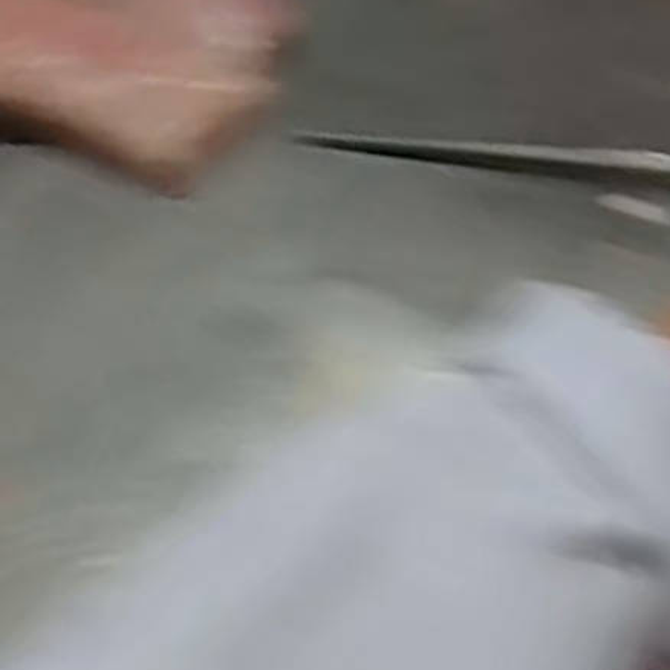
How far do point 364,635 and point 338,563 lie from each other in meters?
0.019

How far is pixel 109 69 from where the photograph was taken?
2.968 feet

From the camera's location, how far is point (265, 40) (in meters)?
0.924

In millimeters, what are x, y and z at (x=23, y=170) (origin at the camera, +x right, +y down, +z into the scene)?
(-232, -121, 882)

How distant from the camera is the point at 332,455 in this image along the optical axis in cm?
26.7

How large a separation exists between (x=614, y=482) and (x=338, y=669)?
90mm

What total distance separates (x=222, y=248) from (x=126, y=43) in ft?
0.586

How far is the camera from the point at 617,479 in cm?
28.7

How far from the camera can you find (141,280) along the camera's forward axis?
87.5 centimetres

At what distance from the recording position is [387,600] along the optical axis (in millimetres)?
262

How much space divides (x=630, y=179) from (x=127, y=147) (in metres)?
0.386

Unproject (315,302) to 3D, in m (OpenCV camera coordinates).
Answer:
(-0.011, -0.020, 0.712)

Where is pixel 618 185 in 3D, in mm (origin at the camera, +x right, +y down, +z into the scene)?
(209, -109, 798)

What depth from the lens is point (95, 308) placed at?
86.5 cm

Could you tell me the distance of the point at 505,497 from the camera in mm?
277

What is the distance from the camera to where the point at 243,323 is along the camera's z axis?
27.30 inches

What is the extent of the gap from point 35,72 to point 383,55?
1.013 ft

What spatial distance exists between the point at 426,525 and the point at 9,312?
2.102 ft

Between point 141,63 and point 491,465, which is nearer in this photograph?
point 491,465

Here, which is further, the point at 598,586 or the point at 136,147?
the point at 136,147
